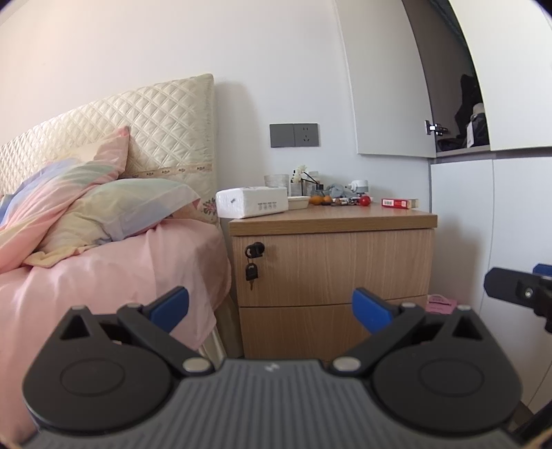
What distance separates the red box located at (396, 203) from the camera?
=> about 58.2 cm
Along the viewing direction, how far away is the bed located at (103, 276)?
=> about 24.7 cm
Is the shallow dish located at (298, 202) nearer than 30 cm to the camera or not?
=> no
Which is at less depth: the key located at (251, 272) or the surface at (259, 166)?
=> the key located at (251, 272)
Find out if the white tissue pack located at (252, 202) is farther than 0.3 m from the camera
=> yes
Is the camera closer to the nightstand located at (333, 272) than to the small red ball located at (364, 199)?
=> yes
